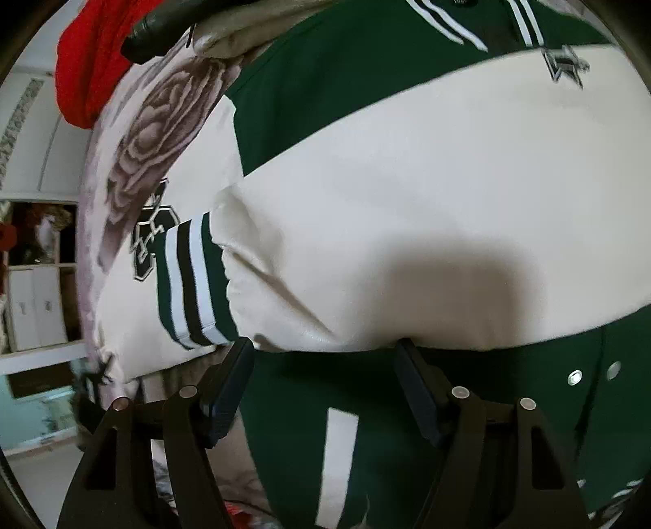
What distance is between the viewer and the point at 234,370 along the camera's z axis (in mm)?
94

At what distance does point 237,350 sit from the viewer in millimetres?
105

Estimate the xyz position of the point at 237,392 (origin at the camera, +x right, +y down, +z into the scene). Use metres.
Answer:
(-0.037, 0.050, 0.093)

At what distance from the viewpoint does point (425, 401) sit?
0.07 m

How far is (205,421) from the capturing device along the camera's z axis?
0.06m

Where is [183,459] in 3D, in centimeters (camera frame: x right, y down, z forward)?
(-3.5, 4.6, 4.2)

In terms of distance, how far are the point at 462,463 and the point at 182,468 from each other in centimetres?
6.8

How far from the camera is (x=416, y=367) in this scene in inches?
3.32

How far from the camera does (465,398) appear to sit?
0.213ft

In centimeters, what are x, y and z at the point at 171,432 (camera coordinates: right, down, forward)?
(-4.3, 4.4, 5.0)

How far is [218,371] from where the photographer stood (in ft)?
0.29

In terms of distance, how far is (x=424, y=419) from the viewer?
0.07m

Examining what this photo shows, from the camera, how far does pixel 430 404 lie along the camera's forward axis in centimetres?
6.8
